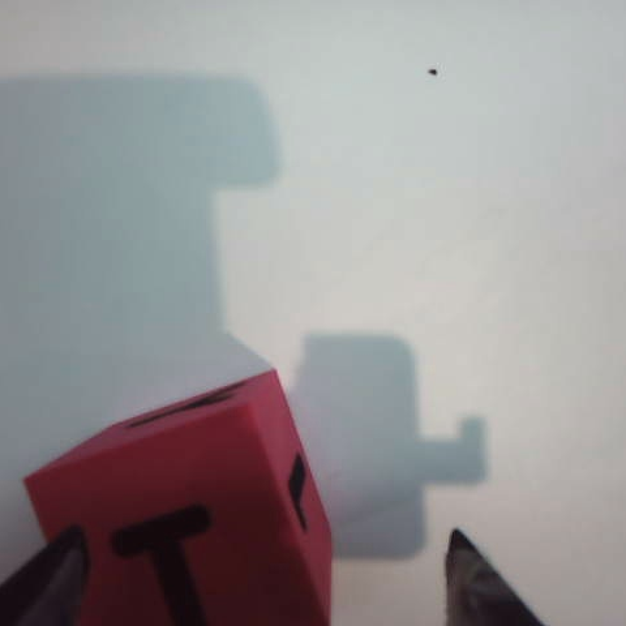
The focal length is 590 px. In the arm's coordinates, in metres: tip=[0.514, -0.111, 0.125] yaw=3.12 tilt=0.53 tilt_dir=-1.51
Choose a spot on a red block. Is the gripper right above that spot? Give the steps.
Red block: pixel (193, 496)
Where the gripper would land: (280, 508)
Error right in the picture ≈ -0.017 m
Error up in the picture ≈ 0.003 m
Picture right, in the arm's axes = (cos(yaw), sin(yaw)) = (cos(3.12), sin(3.12)) = (-1.000, 0.022)
Picture up, in the arm's axes = (-sin(yaw), cos(yaw)) = (-0.022, -1.000)
Move = error right * picture right + error up * picture up = -0.017 * (-1.000, 0.022) + 0.003 * (-0.022, -1.000) = (0.017, -0.003) m
Goal = tip + move = (0.514, -0.111) + (0.017, -0.003) = (0.531, -0.114) m
Distance to move = sqrt(0.017^2 + (-0.003)^2) = 0.017 m
Lined up (within 0.02 m)? 0.017 < 0.02, so yes
